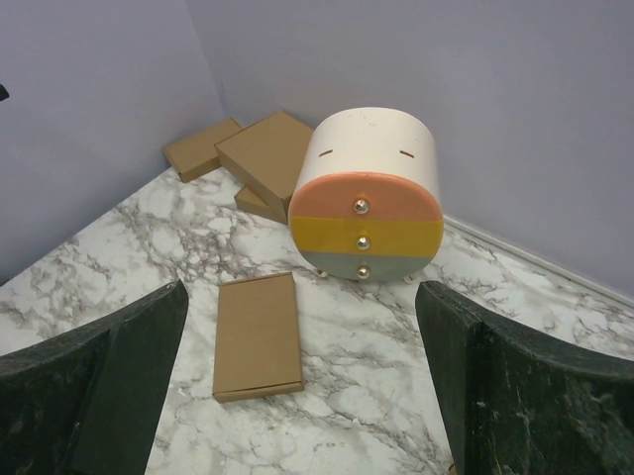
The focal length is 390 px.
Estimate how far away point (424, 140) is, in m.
0.590
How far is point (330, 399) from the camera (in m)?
0.576
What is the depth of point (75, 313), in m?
0.729
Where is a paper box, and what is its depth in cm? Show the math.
Location: (263, 155)
Opposite edges: (247, 185), (303, 123)
Size in the image = sqrt((303 - 247)^2 + (185 - 123)^2) = 84 px
Real size ≈ 19.0 cm
Depth = focal length * real size / size in the image = 390 * 19.0 / 84 = 88.2 cm
